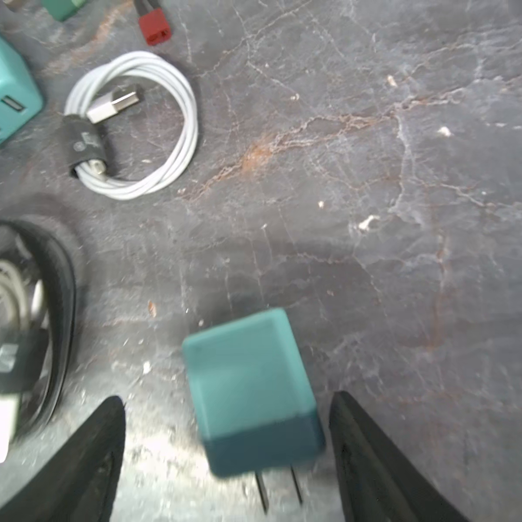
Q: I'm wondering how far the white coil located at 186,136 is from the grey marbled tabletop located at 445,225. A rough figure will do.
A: approx. 5 inches
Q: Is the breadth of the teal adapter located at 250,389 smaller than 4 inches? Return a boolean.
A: true
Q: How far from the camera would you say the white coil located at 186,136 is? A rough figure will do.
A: approx. 5 inches
